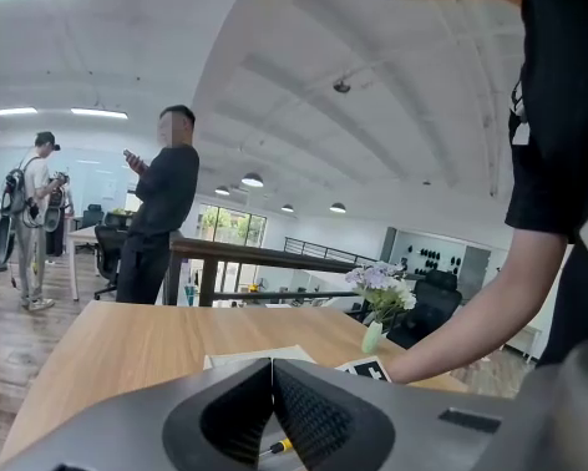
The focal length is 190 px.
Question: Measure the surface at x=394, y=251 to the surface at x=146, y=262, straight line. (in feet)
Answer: 21.2 feet

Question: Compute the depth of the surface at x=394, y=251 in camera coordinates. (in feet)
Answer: 19.2 feet

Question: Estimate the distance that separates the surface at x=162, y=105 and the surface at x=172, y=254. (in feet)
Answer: 15.4 feet

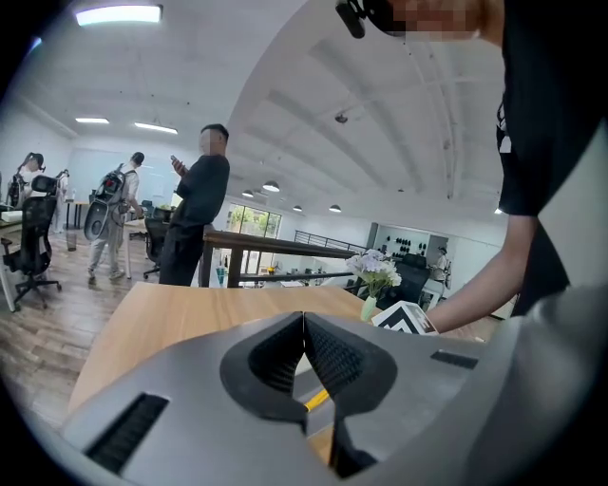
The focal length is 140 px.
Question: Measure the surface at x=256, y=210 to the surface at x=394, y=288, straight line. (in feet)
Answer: 19.8 feet

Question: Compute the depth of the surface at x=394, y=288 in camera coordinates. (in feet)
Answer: 5.9 feet

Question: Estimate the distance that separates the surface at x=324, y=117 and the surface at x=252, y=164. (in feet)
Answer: 11.5 feet

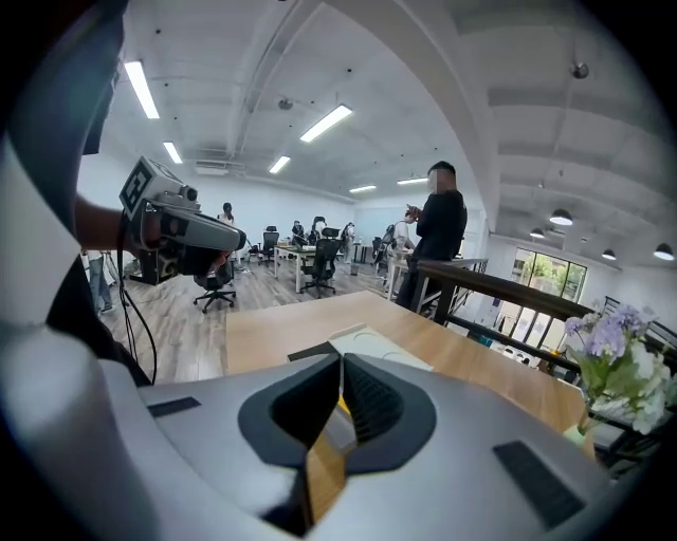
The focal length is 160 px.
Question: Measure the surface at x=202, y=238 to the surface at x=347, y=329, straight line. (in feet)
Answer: 1.3 feet

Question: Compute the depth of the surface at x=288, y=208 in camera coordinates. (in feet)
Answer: 17.4 feet

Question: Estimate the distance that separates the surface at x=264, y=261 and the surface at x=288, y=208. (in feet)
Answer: 6.7 feet

